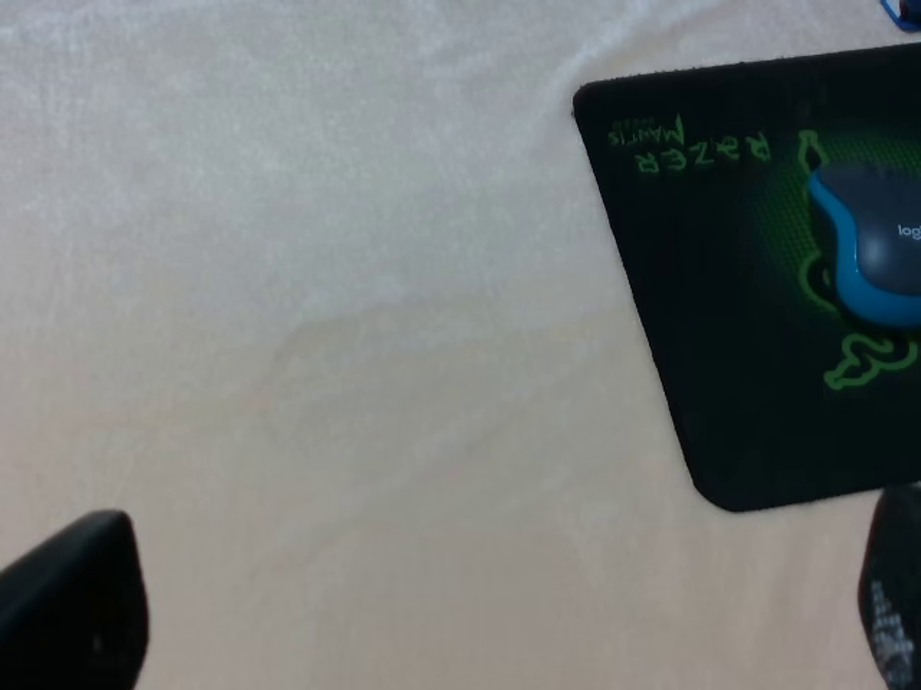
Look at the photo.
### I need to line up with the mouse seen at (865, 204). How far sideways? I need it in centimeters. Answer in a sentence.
Laterally, the mouse seen at (865, 204) lies away from the gripper tips by 17.7 centimeters to the right.

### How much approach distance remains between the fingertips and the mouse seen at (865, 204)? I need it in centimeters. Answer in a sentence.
In the gripper's forward direction, the gap from the tips to the mouse seen at (865, 204) measures 28.8 centimeters.

